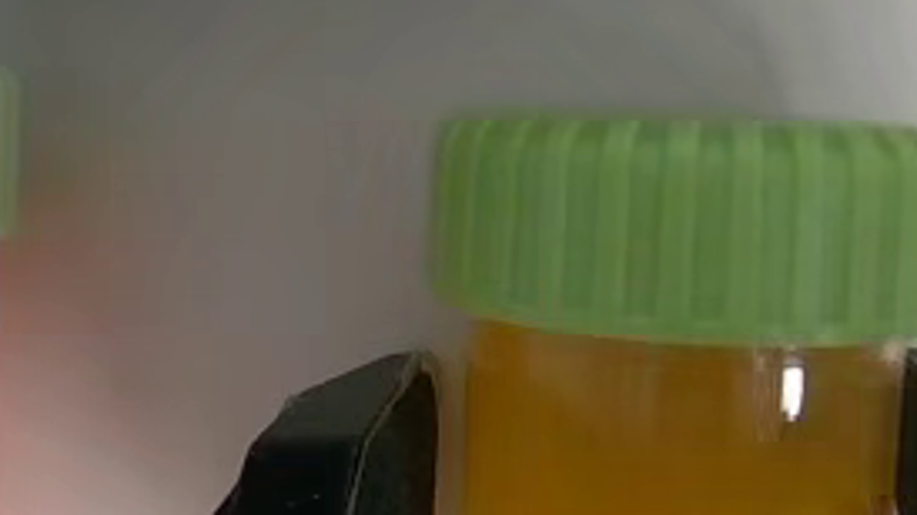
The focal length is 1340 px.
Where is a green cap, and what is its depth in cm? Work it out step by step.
Position in the image: (600, 229)
Opposite edges: (695, 343), (701, 122)
Size in the image = √((701 - 695)² + (343 - 122)²) = 221 px
Physical size ≈ 1.5 cm
Distance from the camera = focal length · physical size / size in the image = 1340 · 1.5 / 221 = 9.1 cm
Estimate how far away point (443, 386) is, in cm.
10.2
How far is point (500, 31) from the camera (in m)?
0.100
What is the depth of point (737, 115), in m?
0.100
